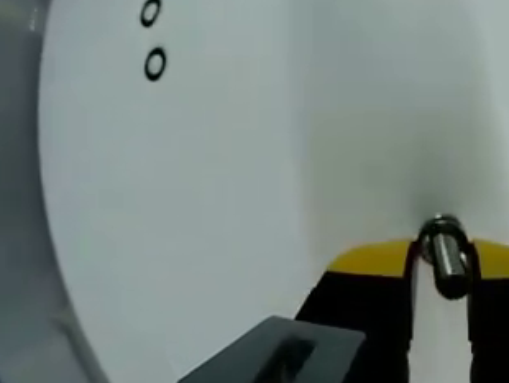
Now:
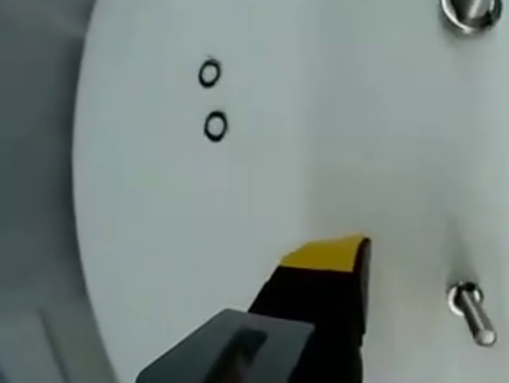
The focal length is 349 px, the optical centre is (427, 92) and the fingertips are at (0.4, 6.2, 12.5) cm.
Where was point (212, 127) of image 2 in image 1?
[152, 66]
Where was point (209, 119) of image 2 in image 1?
[149, 58]
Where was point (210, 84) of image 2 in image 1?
[152, 22]
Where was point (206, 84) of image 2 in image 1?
[147, 23]
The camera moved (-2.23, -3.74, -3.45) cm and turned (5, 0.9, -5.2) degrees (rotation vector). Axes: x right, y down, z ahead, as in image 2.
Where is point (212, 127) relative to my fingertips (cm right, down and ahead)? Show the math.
Match in image 1: (152, 66)
Lens distortion: too large to triangulate
Depth ~ 18.4 cm
Right of the camera ~ -13.2 cm
Down from the camera ~ 2.2 cm
From the fingertips = (right, down, depth) - fingertips = (-13.2, 2.2, 18.4) - (0.4, 6.2, 12.5) = (-13.6, -4.0, 5.9) cm
Is that point where the fingertips would close? no
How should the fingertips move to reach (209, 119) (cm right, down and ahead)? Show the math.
Match in image 1: (149, 58)
Lens distortion: too large to triangulate
Depth ~ 18.5 cm
Right of the camera ~ -13.5 cm
Down from the camera ~ 1.7 cm
From the fingertips = (right, down, depth) - fingertips = (-13.5, 1.7, 18.5) - (0.4, 6.2, 12.5) = (-13.9, -4.5, 6.0) cm
Is that point where the fingertips would close? no
